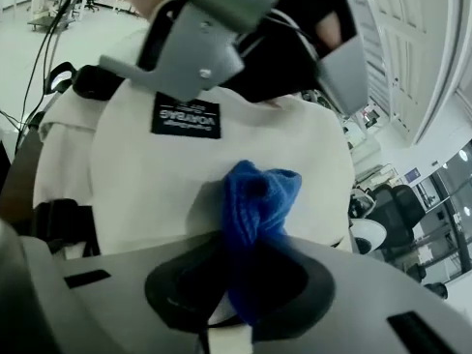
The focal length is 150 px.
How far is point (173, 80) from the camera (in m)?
0.085
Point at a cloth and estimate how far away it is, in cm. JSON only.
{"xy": [257, 201], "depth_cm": 7.5}
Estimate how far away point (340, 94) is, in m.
0.100
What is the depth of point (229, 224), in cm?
7.0
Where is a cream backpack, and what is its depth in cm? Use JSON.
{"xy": [221, 162], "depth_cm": 9.2}
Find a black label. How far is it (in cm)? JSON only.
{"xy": [185, 116], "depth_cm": 8.9}
